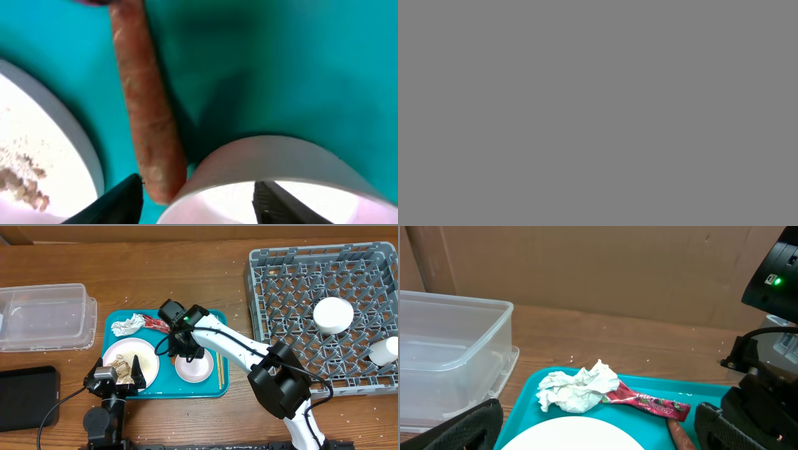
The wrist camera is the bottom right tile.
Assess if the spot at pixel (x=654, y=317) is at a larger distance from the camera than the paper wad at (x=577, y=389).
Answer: yes
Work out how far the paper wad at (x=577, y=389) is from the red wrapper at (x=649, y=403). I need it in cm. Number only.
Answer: 10.6
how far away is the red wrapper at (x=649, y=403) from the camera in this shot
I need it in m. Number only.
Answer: 0.290
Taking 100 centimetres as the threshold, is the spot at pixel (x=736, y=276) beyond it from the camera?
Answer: no
